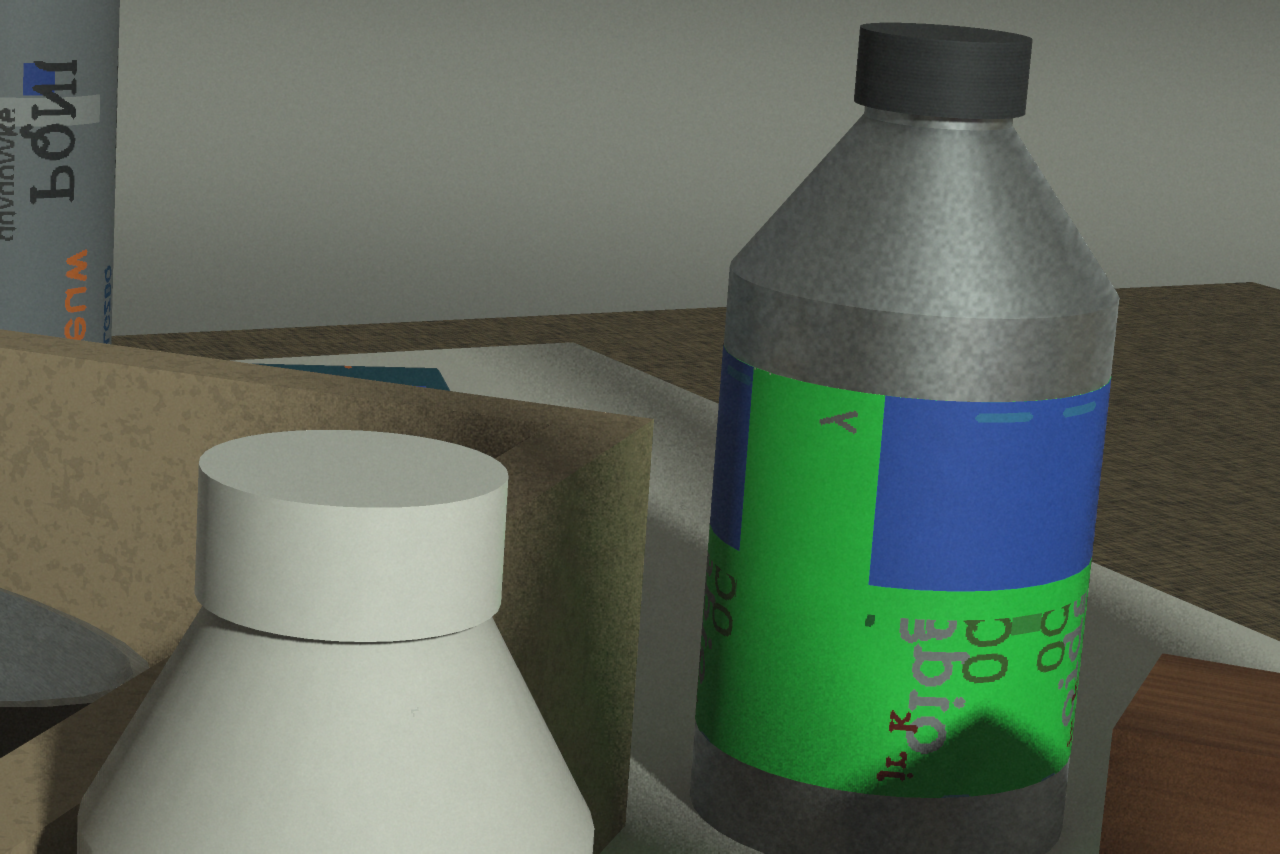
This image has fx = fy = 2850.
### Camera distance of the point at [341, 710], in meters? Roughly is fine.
0.27 meters.

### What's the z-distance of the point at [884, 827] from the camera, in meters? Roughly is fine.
0.49 meters.

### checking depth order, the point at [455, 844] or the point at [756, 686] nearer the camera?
The point at [455, 844].

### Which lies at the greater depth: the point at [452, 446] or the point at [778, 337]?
The point at [778, 337].

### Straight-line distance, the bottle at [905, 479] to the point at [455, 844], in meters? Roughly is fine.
0.22 meters.

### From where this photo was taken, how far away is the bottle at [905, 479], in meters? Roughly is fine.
0.48 meters.

